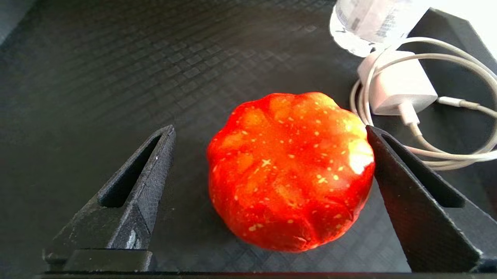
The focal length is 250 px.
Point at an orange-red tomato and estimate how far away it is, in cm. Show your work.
Position in the image: (290, 158)
Edges: (289, 94), (293, 251)
Apparent size = √((293 − 289)² + (251 − 94)²) = 157 px
True size ≈ 7.0 cm
Distance from the camera = focal length × true size / apparent size = 250 × 7.0 / 157 = 11.1 cm
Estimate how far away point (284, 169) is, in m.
0.101
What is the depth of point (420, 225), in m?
0.082
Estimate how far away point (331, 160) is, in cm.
9.7
